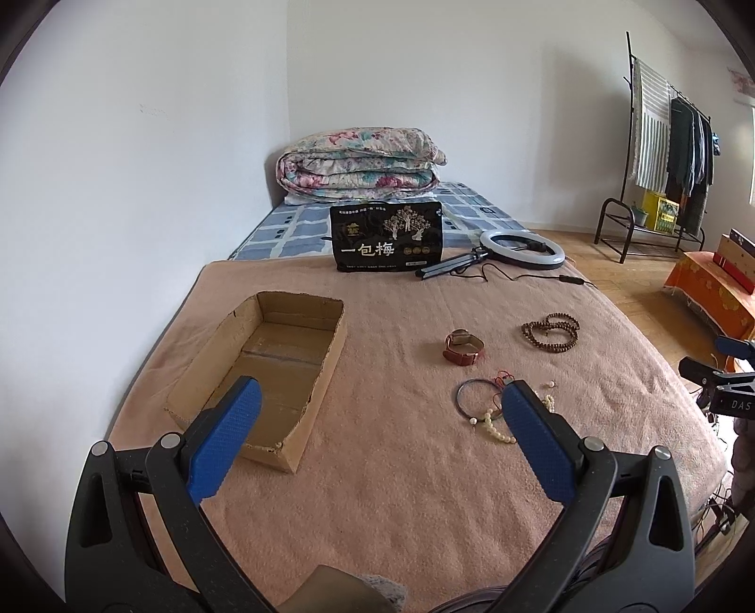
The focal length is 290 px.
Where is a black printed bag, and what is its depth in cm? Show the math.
Position in the image: (387, 243)
Opposite edges: (382, 201), (382, 271)
Span in pixels = 271 − 201 = 70 px
Physical span ≈ 15.4 cm
Distance from the camera = focal length × physical span ÷ span in pixels = 290 × 15.4 ÷ 70 = 63.8 cm
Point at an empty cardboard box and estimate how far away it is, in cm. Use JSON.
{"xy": [264, 359], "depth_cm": 40.8}
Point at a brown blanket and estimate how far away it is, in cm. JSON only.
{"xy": [401, 472], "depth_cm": 27.0}
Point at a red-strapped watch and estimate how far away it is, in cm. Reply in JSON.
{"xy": [464, 349], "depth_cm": 42.8}
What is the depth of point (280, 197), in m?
1.329
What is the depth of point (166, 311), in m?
0.485
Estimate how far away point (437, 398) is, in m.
0.351
